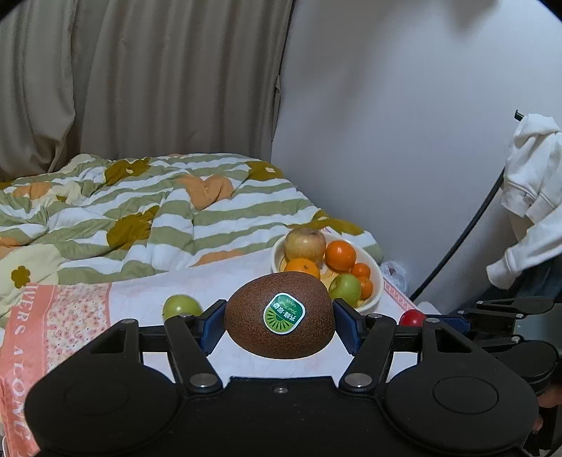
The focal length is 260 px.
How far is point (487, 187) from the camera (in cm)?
60.2
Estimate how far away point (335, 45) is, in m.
0.899
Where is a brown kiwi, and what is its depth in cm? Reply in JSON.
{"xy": [244, 324], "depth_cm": 12.8}
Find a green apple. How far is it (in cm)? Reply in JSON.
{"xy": [346, 286], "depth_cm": 38.3}
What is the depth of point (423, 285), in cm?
68.8
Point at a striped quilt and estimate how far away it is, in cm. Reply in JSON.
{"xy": [98, 219], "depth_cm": 68.9}
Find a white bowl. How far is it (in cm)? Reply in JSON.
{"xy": [278, 254], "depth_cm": 44.7}
